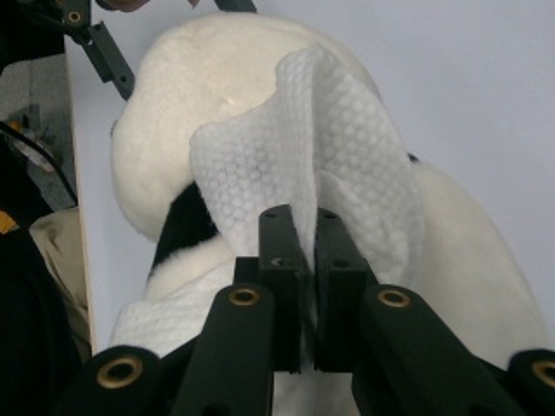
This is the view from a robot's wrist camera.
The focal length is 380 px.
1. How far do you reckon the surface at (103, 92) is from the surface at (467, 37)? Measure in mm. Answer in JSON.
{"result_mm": 319}
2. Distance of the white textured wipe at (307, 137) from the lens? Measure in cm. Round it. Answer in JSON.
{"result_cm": 10}
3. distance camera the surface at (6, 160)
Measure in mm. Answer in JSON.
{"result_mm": 475}
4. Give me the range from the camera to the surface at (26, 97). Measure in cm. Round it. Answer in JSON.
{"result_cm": 139}
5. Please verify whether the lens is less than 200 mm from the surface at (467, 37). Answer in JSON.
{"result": false}
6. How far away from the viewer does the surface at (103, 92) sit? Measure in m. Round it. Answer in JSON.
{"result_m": 0.34}
